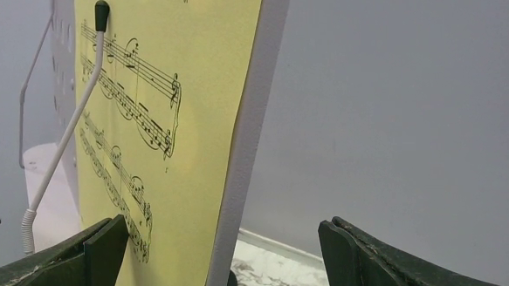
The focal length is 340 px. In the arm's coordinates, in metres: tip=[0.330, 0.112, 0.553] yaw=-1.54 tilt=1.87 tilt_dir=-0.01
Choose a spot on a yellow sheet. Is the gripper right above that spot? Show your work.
Yellow sheet: at (154, 132)
Where the gripper would land: (224, 225)
Error right in the image ≈ -0.014 m
Error up in the image ≈ -0.011 m, ignoring height (the point only appears above the landing spot because of the viewpoint)
Image right, in the arm's axes = (cos(yaw), sin(yaw)) = (cos(-1.54), sin(-1.54)) = (0.031, -1.000)
Image up, in the arm's axes = (-sin(yaw), cos(yaw)) = (1.000, 0.031)
Move = error right * image right + error up * image up = -0.014 * (0.031, -1.000) + (-0.011) * (1.000, 0.031) = (-0.011, 0.014) m
Target = tip + move = (0.330, 0.112) + (-0.011, 0.014) = (0.319, 0.126) m
Distance to move = sqrt((-0.011)^2 + 0.014^2) = 0.018 m
Lined up (within 0.02 m)? 0.018 < 0.02, so yes
